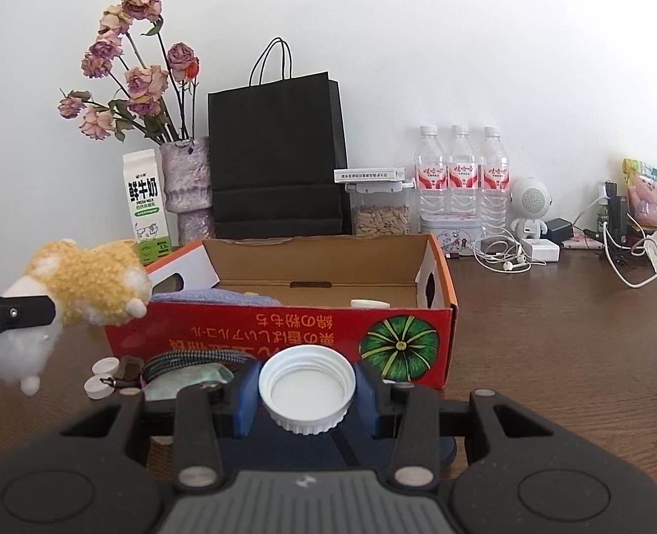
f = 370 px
Q: Estimate the distance between the camera and the box at 307,325. Report lengths in mm. Just the number.
A: 270
Q: Which is at a greater distance from the camera, the white bottle cap at 307,390 or pixel 201,114?
A: pixel 201,114
Q: What depth does the camera see pixel 12,273 at, in mm? Just the number.
A: 1090
Q: Tell me the distance between the camera and pixel 206,74. Report lengths in mm. Just the number.
A: 727
